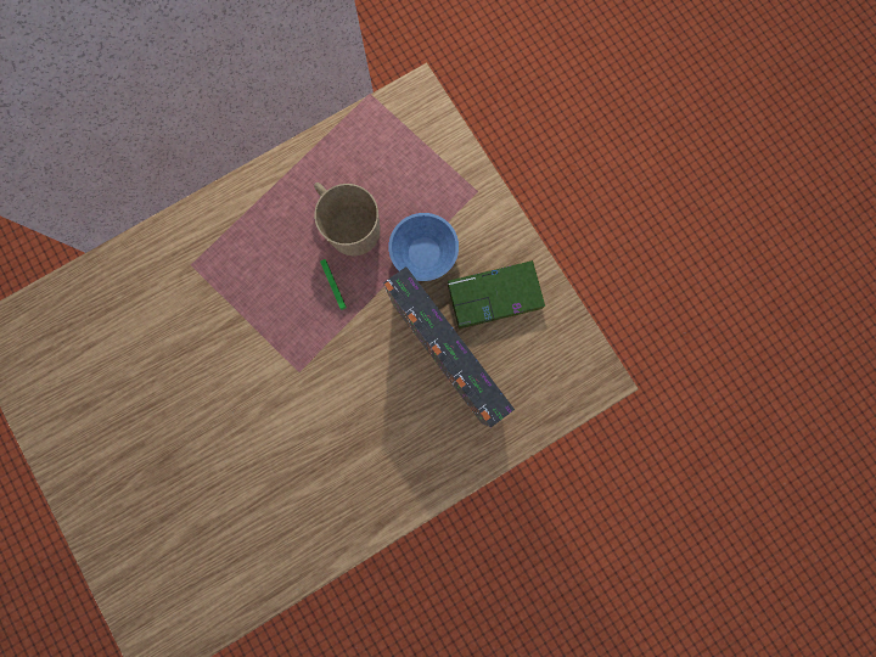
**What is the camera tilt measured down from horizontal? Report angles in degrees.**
Around 82 deg.

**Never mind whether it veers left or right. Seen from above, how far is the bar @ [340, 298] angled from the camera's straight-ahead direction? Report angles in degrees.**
Around 24 deg.

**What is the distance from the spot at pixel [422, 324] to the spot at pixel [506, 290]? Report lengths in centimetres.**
Around 20 cm.

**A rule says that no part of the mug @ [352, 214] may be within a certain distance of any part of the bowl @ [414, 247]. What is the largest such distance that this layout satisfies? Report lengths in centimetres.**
Around 2 cm.

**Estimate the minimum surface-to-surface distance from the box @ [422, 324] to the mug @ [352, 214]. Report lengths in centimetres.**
Around 9 cm.

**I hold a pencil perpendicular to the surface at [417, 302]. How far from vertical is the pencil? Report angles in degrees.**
Around 0 deg.

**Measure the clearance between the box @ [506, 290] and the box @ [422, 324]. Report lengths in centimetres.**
Around 2 cm.

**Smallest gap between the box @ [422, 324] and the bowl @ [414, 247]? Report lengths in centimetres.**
Around 1 cm.

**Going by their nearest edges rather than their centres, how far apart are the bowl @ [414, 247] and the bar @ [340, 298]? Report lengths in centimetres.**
Around 10 cm.

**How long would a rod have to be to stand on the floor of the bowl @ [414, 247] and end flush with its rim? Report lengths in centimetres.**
Around 4 cm.

